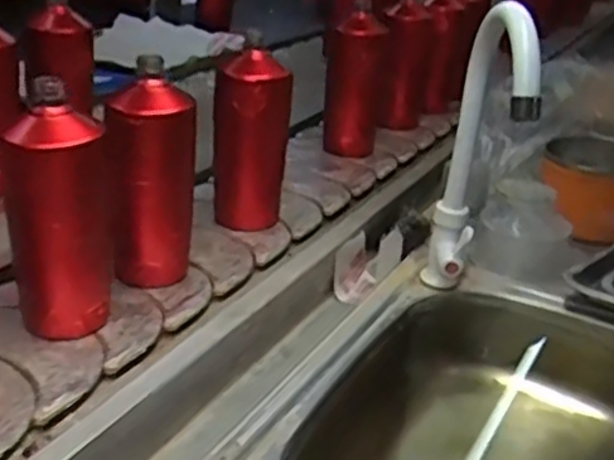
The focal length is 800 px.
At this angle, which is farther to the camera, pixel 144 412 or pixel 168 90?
pixel 168 90

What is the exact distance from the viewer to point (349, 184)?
1032mm

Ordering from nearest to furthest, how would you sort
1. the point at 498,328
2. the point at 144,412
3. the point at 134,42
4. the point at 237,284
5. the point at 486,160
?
the point at 144,412
the point at 237,284
the point at 498,328
the point at 486,160
the point at 134,42

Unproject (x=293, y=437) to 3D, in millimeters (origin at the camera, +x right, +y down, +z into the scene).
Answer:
(-11, 165, 641)

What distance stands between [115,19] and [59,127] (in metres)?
1.205

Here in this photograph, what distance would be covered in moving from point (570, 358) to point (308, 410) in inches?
12.94

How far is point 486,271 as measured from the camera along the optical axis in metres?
0.893

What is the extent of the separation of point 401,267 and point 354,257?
2.11 inches

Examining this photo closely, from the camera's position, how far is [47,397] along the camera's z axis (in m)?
0.600

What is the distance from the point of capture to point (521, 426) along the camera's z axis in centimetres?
77.7

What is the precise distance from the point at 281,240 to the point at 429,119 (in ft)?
1.727

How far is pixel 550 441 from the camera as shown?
2.475 ft

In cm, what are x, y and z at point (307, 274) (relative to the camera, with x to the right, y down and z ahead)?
(0.0, 4.5, 82.8)

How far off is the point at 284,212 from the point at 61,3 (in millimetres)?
371

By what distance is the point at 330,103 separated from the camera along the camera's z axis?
1139 mm

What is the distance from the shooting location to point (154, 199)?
73.2cm

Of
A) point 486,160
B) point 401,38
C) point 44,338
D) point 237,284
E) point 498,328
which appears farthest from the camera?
point 401,38

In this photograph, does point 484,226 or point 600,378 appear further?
point 484,226

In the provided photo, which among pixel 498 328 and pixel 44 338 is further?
pixel 498 328

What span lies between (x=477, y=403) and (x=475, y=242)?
194 mm

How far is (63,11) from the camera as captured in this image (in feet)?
3.146

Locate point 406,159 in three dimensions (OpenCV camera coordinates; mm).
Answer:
(141, -100, 1143)

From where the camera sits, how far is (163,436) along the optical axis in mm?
639
